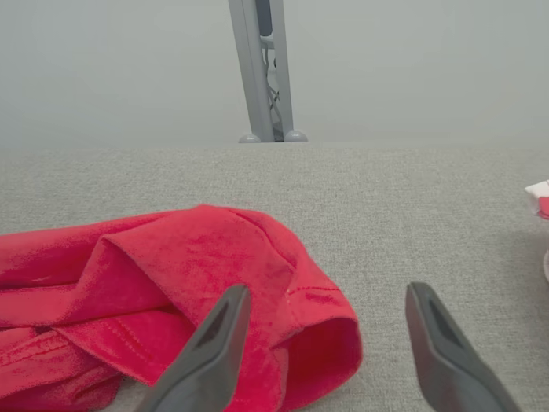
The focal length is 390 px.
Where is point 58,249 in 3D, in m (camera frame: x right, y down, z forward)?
(-0.090, 0.019, 0.173)

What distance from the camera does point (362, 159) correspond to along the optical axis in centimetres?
33.5

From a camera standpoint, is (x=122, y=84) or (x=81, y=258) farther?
(x=122, y=84)

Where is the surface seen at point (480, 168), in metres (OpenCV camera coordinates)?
(0.167, -0.031, 0.305)

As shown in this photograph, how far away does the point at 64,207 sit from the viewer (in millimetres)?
300

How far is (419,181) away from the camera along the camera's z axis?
29.3 centimetres

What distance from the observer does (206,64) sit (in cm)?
62.3

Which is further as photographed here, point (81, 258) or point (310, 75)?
point (310, 75)

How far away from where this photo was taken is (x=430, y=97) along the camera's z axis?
611mm

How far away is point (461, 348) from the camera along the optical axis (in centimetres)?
7.5

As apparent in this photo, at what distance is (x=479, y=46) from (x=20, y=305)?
622mm

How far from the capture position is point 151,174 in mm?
337

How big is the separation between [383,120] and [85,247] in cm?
55.9

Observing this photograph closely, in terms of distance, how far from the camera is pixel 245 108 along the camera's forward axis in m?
0.658

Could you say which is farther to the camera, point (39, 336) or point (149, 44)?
point (149, 44)

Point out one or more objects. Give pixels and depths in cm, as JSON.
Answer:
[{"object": "pale grey wall", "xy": [527, 41], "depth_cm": 54.4}, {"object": "slim grey metal post", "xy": [261, 41], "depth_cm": 60.7}]

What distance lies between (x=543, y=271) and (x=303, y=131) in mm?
513

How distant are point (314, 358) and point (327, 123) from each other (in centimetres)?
56.8
